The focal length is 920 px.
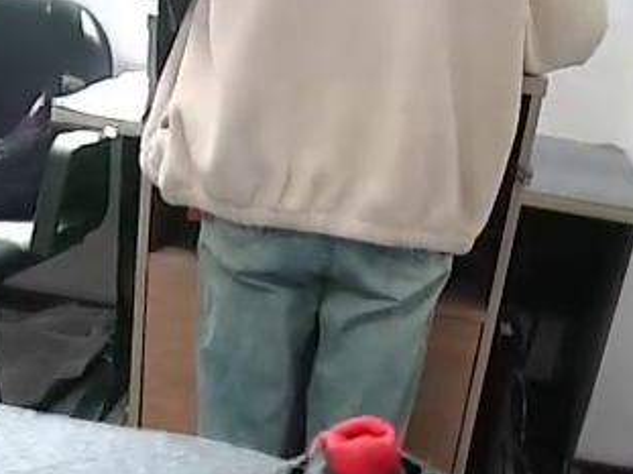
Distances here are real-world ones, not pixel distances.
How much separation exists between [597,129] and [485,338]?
0.784 meters

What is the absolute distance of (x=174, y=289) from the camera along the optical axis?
1344mm

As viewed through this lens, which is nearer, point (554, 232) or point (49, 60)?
point (554, 232)

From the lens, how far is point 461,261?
1341 mm

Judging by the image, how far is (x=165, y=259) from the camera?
52.47 inches

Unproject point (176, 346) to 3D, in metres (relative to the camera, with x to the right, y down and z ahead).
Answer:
(-0.204, 0.161, 1.371)

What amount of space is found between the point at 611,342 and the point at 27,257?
1.223 m

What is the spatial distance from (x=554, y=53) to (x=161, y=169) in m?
0.497

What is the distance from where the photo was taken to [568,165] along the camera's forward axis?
1.868m

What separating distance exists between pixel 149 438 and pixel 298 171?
0.463m

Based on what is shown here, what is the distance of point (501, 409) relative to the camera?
205.7 cm

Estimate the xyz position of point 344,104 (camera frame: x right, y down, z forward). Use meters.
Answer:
(0.033, -0.149, 1.065)

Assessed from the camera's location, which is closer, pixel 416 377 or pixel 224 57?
pixel 224 57

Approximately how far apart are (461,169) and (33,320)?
5.507ft

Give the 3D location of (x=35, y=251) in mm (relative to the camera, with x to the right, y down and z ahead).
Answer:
(-553, 31, 1906)

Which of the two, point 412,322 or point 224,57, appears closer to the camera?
point 224,57

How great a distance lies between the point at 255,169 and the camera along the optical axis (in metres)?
1.100

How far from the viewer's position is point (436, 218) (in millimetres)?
1090

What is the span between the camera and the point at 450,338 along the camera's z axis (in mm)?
1346

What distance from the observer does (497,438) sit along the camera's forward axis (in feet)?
6.811

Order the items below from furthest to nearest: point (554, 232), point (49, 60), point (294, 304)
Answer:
point (49, 60)
point (554, 232)
point (294, 304)

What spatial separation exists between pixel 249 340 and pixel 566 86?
1067mm

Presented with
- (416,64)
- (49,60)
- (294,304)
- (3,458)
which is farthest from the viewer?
(49,60)
